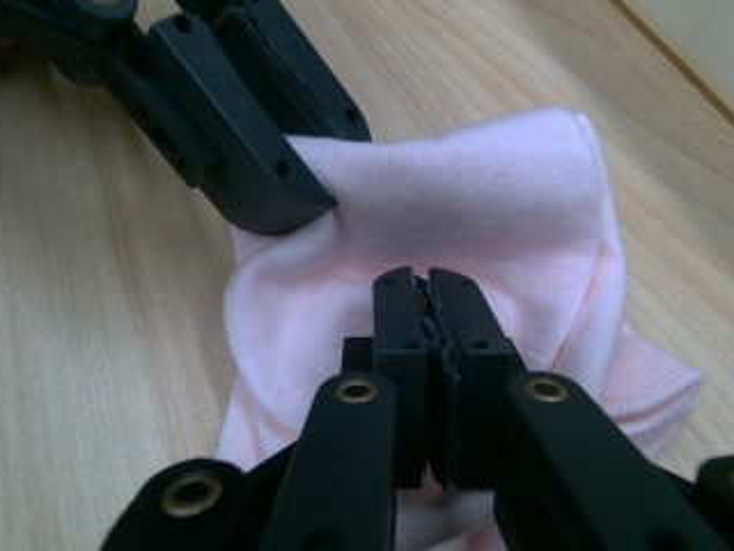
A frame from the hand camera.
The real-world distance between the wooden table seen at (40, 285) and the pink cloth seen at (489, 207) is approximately 4.3 in.
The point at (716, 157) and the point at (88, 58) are 6.8 in apart.
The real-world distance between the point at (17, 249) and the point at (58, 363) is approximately 1.5 in.
